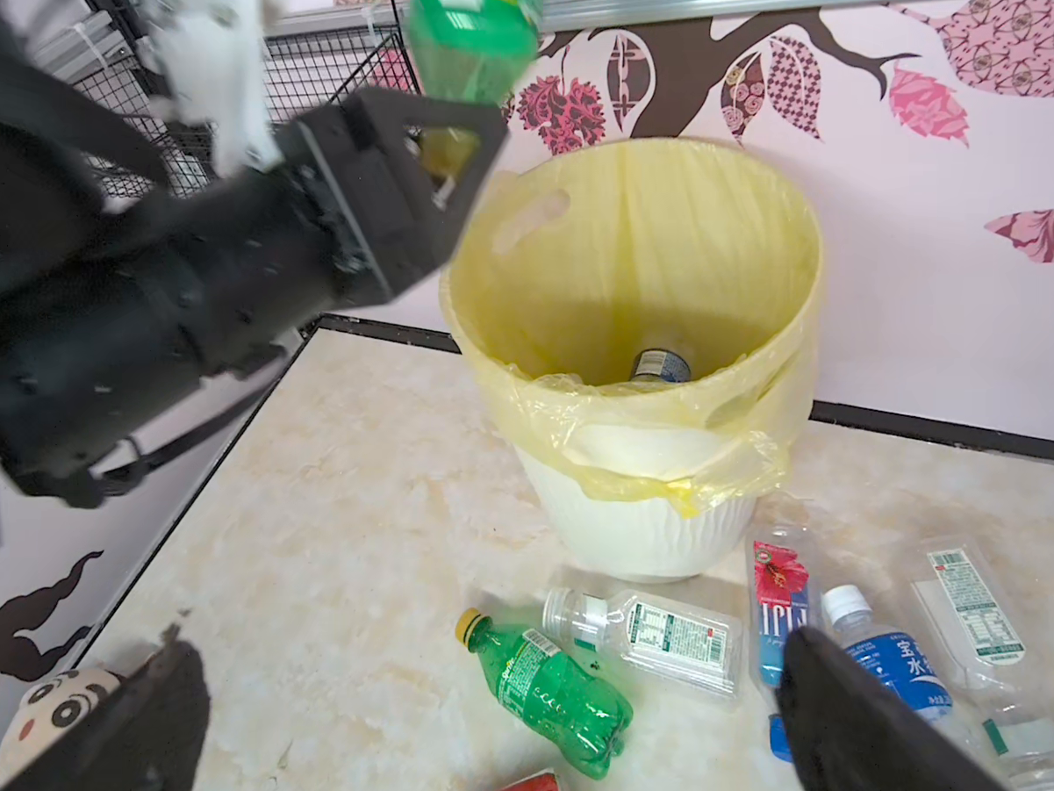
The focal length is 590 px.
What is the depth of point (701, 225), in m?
0.524
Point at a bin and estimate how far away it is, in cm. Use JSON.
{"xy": [652, 241], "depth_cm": 55.9}
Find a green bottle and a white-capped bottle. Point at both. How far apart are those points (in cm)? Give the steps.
Green bottle: pixel (564, 702), depth ~ 46.1 cm
White-capped bottle: pixel (676, 641), depth ~ 46.6 cm
Difference in the image plane ~ 9.8 cm
Depth difference = 46.6 - 46.1 = 0.5 cm
Straight-line distance = sqrt(difference in the image plane**2 + depth difference**2) = sqrt(9.8**2 + 0.5**2) = 9.8 cm
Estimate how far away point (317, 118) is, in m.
0.187
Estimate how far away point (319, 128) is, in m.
0.188
